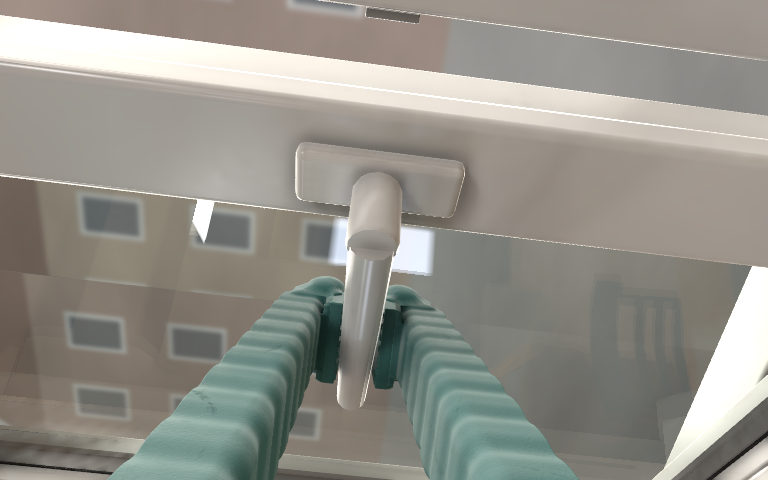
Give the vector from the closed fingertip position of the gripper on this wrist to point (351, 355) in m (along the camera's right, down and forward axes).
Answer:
(-0.002, 0.006, -0.038)

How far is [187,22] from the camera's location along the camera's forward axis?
2.004 meters

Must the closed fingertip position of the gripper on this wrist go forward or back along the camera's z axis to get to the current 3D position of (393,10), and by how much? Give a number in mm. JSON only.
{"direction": "forward", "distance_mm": 124}

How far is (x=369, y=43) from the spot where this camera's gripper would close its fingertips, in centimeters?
187.5

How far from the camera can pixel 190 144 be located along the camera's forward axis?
0.803ft

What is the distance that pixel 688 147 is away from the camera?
0.775 ft

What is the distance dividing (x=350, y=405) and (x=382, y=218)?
0.409ft

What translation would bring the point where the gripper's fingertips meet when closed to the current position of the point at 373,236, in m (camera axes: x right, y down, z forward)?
(0.009, -0.047, -0.085)

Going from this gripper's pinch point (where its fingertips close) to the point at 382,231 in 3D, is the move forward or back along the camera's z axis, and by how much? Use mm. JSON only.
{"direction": "back", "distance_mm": 86}

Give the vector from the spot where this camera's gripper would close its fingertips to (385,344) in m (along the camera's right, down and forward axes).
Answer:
(0.013, 0.002, -0.033)

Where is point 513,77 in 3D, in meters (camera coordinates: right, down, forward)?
(0.460, -0.577, 2.069)

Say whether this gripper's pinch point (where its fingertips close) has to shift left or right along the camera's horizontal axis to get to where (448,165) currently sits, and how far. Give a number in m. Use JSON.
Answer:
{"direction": "right", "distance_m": 0.039}

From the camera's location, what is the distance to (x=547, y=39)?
6.609 ft

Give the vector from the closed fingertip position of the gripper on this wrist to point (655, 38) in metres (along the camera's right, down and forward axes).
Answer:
(0.211, -0.193, 0.127)

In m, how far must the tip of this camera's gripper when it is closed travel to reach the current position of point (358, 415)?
2.533

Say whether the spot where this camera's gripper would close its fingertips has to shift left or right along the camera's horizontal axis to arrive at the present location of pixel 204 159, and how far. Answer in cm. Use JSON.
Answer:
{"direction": "left", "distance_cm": 6.4}

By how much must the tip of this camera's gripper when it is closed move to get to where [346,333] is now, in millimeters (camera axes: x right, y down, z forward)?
(-3, -5, -47)

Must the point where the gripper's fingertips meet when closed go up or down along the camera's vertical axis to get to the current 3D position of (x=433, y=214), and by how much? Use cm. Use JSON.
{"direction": "up", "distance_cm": 5.7}
